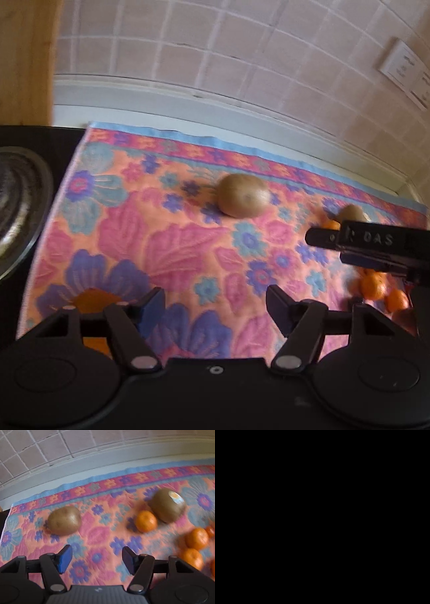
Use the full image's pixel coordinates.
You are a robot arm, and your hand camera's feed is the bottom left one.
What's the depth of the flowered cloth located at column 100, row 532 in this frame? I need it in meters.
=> Its depth is about 0.253 meters.
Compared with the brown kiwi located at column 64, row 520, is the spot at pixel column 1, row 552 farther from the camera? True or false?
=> true
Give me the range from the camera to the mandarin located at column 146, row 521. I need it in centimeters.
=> Looks like 21.5 centimeters.
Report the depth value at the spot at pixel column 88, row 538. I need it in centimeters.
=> It's 25.1 centimeters away.
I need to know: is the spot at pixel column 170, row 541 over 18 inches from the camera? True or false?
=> false
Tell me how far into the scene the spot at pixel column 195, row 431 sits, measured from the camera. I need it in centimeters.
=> 27.2 centimeters or so.
